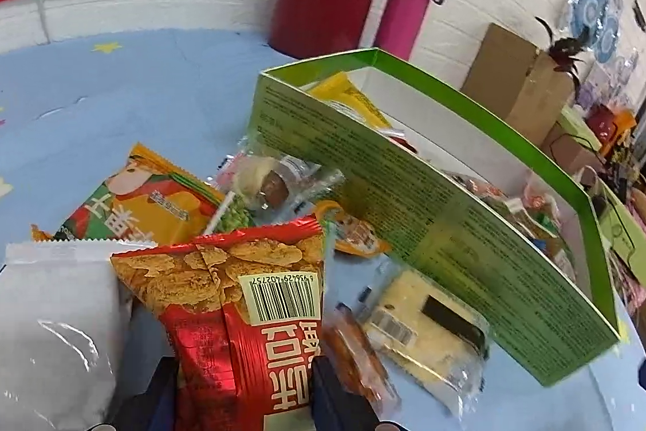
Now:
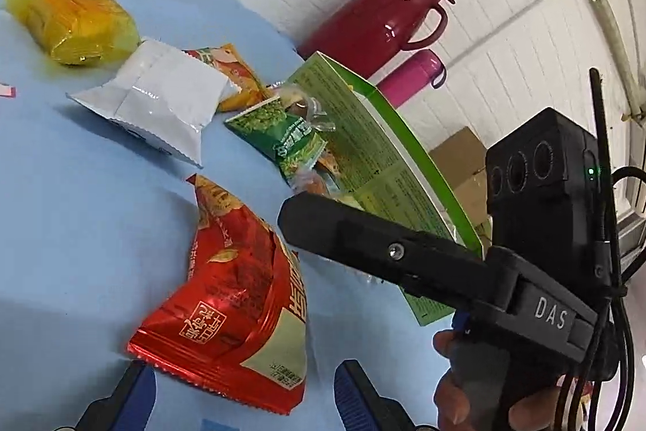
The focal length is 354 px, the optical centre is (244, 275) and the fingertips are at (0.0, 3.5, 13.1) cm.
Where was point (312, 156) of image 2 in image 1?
[326, 248]
